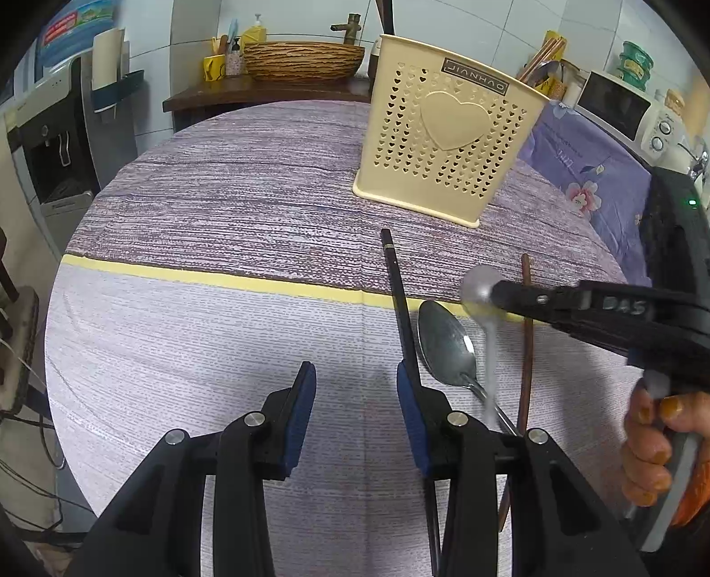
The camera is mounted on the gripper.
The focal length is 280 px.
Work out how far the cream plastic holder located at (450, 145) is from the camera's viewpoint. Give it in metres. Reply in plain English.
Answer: In camera coordinates, the cream plastic holder located at (450, 145) has a depth of 0.195 metres.
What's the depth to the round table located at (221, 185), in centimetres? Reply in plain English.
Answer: The estimated depth of the round table located at (221, 185) from the camera is 23.1 centimetres.
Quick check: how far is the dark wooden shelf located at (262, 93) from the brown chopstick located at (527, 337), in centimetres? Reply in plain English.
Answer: The direct distance between the dark wooden shelf located at (262, 93) and the brown chopstick located at (527, 337) works out to 77.7 centimetres.
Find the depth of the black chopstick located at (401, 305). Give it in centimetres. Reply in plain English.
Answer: In this image, the depth of the black chopstick located at (401, 305) is roughly 17.6 centimetres.
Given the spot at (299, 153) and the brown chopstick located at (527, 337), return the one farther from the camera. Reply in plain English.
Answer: Out of the spot at (299, 153) and the brown chopstick located at (527, 337), the one further from the camera is the spot at (299, 153).
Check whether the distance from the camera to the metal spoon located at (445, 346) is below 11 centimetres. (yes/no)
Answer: no
